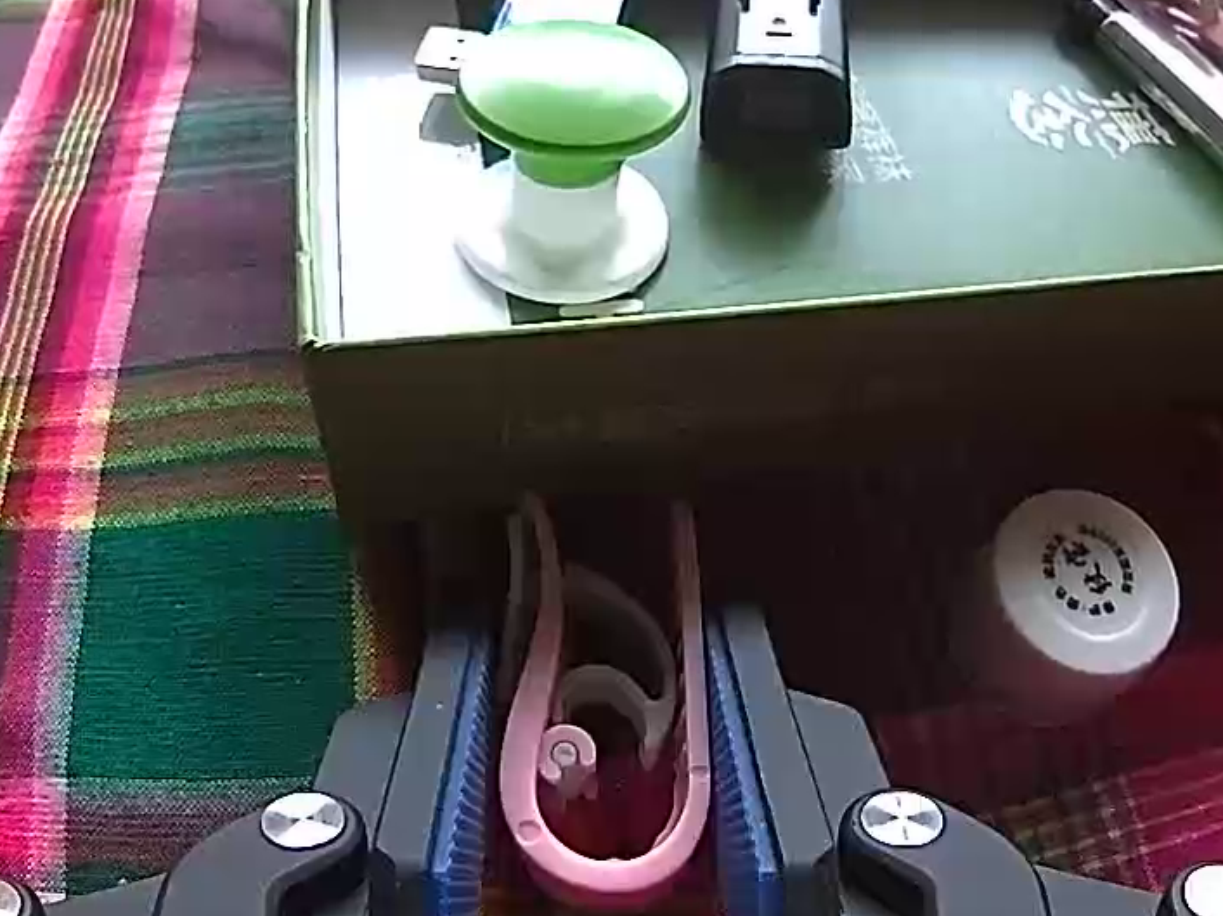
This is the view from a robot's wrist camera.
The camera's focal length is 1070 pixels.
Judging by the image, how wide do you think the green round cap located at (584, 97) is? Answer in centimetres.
3.2 cm
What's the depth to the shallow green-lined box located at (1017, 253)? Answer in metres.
0.178 m
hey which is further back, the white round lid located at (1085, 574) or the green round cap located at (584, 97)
the green round cap
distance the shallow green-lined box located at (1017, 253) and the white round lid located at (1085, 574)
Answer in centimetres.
7.5 cm
